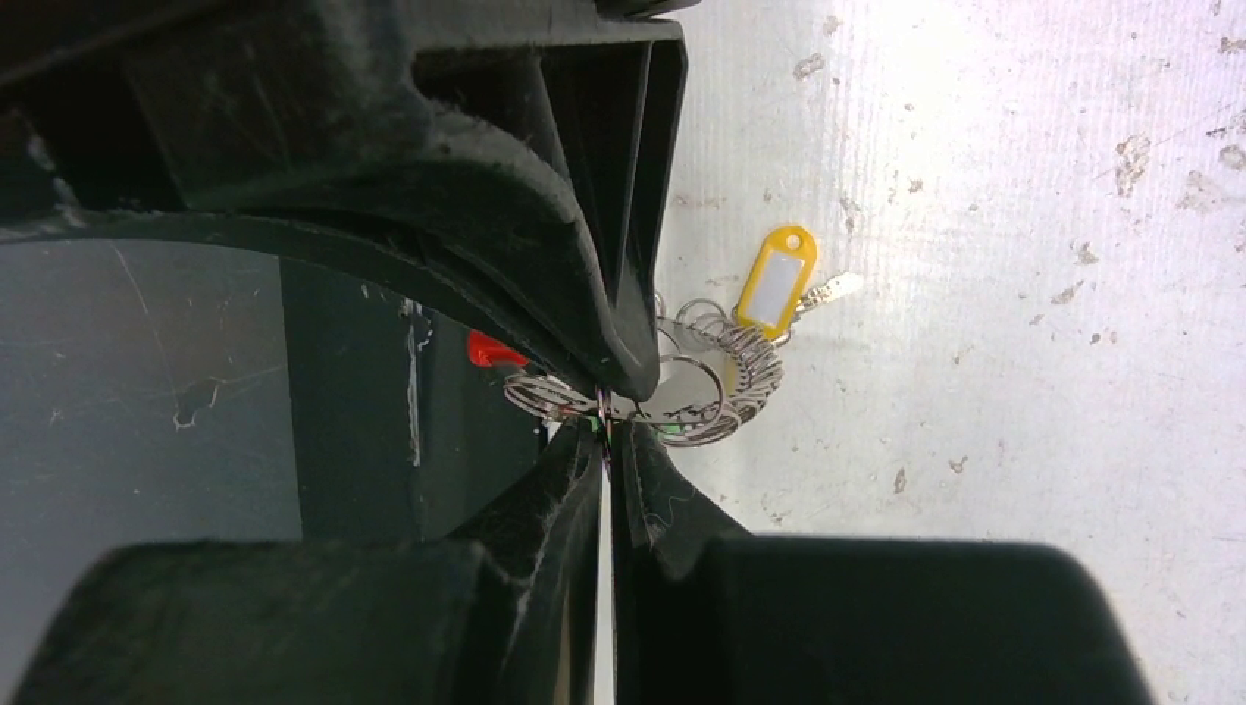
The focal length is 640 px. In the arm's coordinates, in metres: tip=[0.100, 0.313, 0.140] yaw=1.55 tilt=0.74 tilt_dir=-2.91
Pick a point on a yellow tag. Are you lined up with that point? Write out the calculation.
Yellow tag: at (785, 263)
Spot straight below the gripper: (677, 344)
Gap right in the picture ≈ 0.044 m
Gap up in the picture ≈ 0.035 m
Picture right, in the arm's axes = (cos(yaw), sin(yaw)) = (cos(1.55), sin(1.55)) = (0.021, 1.000)
Picture up, in the arm's axes = (-sin(yaw), cos(yaw)) = (-1.000, 0.021)
Move = gap right × picture right + gap up × picture up = 0.044 × (0.021, 1.000) + 0.035 × (-1.000, 0.021) = (-0.034, 0.045) m
Goal = tip + move = (0.100, 0.313) + (-0.034, 0.045) = (0.066, 0.358) m
Length of the move = √((-0.034)² + 0.045²) = 0.056 m
Lined up (within 0.02 m)? 0.056 ≥ 0.02, so no
